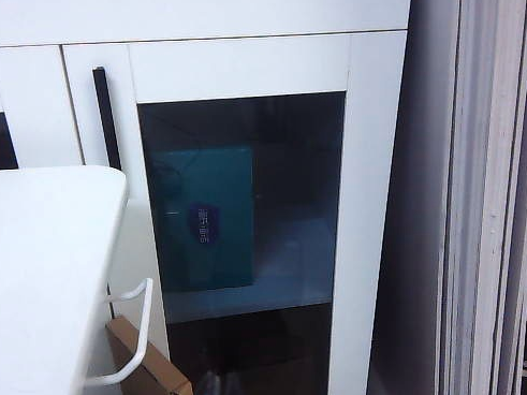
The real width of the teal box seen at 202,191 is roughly 5.3 inches.
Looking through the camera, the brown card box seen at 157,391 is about 21.7 inches away.
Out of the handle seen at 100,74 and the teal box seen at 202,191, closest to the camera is the handle.
